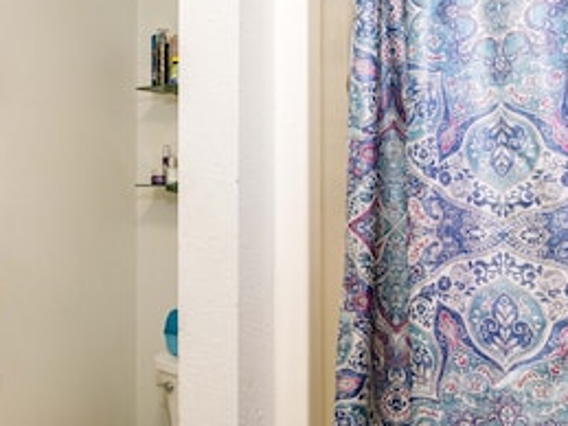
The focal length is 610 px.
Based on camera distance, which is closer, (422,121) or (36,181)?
(422,121)

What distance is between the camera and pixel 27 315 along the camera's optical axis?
190cm

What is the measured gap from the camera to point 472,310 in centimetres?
96

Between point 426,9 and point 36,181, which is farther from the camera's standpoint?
point 36,181

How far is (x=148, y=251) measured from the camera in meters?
2.32

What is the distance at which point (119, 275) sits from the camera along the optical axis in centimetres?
227

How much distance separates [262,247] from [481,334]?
36 cm

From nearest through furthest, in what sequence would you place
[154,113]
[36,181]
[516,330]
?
[516,330] → [36,181] → [154,113]

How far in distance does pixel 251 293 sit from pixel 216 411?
0.21 meters

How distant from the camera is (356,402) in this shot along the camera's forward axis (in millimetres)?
1017

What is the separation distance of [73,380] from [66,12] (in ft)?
4.25

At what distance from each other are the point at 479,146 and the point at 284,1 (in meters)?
0.40

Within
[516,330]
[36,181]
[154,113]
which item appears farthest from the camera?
[154,113]

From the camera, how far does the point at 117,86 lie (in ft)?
7.33

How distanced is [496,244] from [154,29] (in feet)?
5.75

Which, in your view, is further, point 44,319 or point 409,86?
point 44,319

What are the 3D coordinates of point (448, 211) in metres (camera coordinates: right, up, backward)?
(0.24, 0.00, -0.98)

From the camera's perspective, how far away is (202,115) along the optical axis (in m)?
1.02

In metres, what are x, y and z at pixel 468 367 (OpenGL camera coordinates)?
(0.26, -0.23, -0.96)

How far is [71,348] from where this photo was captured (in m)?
2.06

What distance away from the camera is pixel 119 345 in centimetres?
227

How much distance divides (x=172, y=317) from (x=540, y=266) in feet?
4.76

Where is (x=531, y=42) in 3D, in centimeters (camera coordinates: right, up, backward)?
(35, 25, -94)
